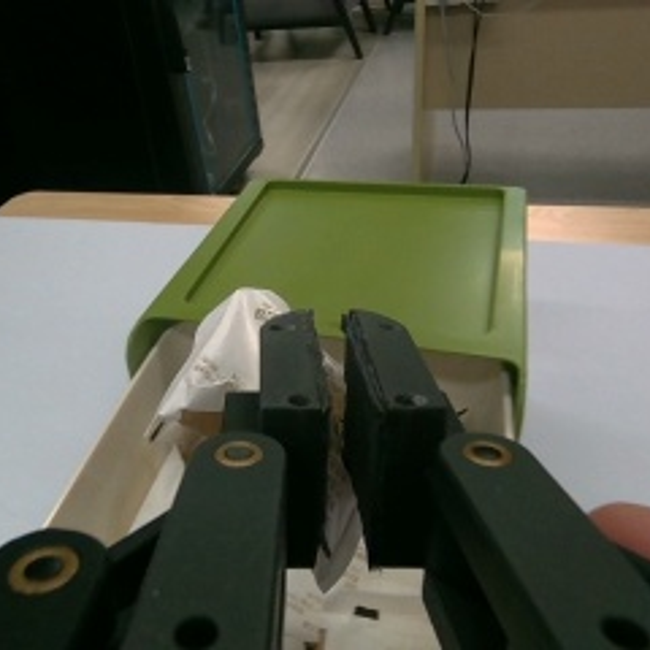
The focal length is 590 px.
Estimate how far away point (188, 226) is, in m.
0.552
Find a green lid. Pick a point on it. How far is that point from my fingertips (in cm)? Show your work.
Where the fingertips would meet: at (326, 358), depth ≈ 11.2 cm
Green lid: at (394, 250), depth ≈ 24.8 cm
Ahead = object depth - fingertip depth = 24.8 - 11.2 = 13.6 cm
Right of the fingertips ≈ 3.9 cm
Down from the fingertips ≈ -3.8 cm
Straight-line distance = √(ahead² + right² + down²) = √(13.6² + 3.9² + (-3.8)²) = 14.6 cm
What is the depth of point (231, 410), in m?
0.087
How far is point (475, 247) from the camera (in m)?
0.242
